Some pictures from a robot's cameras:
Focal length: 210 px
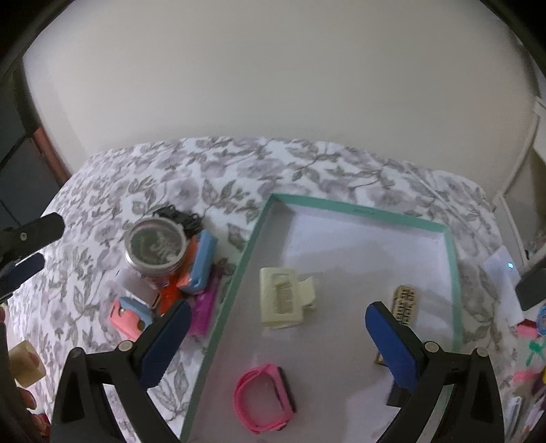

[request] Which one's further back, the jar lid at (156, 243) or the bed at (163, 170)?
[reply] The bed.
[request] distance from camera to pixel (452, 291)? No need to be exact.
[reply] Roughly 17 centimeters.
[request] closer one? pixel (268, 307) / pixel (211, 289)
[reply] Pixel (268, 307).
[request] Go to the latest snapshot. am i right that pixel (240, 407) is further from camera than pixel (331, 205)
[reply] Nope.
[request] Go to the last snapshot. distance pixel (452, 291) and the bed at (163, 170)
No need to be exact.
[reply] Roughly 51 centimeters.
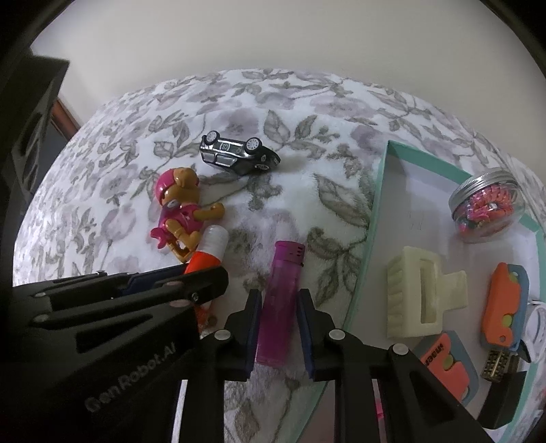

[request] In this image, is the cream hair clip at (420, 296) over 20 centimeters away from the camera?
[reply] Nope.
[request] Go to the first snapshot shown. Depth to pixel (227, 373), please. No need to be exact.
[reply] Roughly 16 centimeters.
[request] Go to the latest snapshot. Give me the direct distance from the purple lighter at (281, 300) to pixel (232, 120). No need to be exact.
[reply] Roughly 20 centimeters.
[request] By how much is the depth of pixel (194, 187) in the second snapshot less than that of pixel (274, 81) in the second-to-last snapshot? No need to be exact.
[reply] 16 centimeters.
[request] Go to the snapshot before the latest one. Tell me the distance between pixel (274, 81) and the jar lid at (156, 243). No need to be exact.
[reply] Roughly 35 centimeters.
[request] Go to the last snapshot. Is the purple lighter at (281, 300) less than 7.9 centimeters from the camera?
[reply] Nope.
